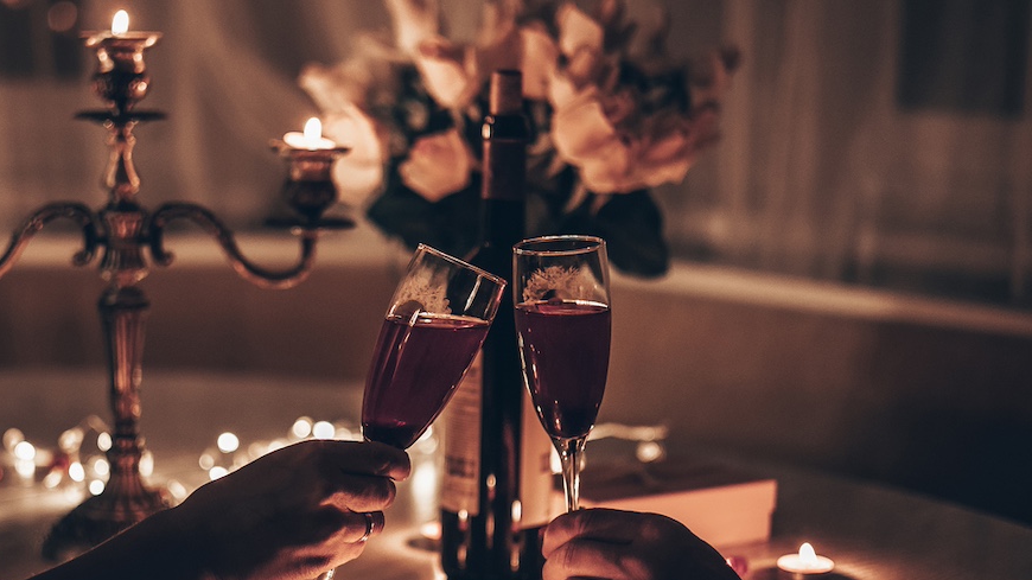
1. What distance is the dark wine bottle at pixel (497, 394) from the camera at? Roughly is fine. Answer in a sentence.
The distance from the camera to the dark wine bottle at pixel (497, 394) comes out to 1.2 meters.
